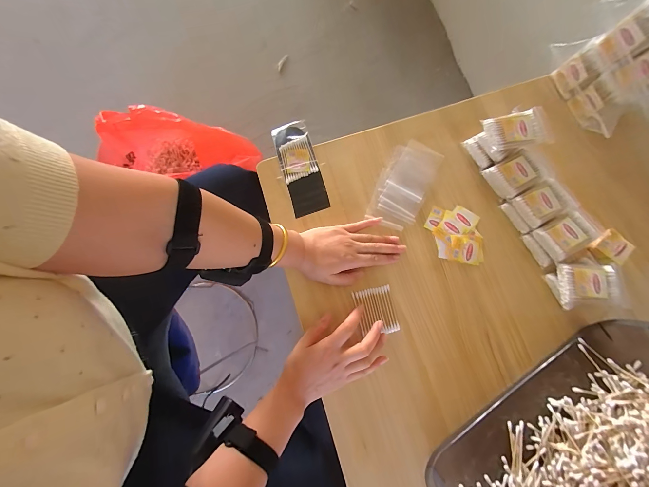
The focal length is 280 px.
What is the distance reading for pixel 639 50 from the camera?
394mm

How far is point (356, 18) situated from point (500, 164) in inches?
37.73

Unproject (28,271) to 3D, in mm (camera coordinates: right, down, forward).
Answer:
(-192, 18, 181)

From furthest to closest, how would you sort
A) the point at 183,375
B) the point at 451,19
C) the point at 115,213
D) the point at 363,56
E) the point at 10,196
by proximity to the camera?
the point at 451,19
the point at 363,56
the point at 183,375
the point at 115,213
the point at 10,196

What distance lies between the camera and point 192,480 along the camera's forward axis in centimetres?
30.5

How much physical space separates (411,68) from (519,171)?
33.54 inches

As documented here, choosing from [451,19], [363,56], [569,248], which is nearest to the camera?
[569,248]

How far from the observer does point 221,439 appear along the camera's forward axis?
1.120 ft

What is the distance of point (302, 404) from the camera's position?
38.0cm

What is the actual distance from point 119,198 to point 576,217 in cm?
59.1

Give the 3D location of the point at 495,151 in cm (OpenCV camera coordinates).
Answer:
(27.9, -15.0, 45.6)

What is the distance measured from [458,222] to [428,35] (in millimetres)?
966

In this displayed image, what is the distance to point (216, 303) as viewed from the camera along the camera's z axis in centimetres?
94.3

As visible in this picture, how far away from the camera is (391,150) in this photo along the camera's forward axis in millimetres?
506

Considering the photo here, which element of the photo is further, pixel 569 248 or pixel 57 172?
pixel 569 248

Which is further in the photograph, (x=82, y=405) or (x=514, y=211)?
(x=514, y=211)

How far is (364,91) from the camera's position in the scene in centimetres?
110.3

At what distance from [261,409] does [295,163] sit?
384 mm

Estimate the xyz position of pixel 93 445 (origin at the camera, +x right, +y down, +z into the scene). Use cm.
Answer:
(-14.8, 12.9, 17.9)

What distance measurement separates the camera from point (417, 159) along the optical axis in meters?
0.497

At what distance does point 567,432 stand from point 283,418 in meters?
0.387

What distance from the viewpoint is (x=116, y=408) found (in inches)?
8.23

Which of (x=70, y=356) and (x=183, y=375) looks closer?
(x=70, y=356)
